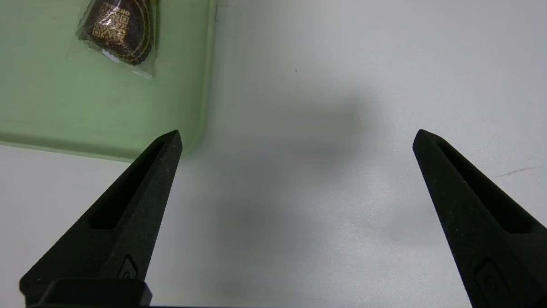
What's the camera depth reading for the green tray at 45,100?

218 mm.

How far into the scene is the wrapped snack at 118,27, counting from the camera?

173 mm.

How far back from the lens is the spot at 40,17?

212 mm.

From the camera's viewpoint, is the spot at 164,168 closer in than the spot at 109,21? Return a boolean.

True

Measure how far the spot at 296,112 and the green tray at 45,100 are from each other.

187 mm.

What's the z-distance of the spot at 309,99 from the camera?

197 mm.

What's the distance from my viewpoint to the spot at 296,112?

199 mm.

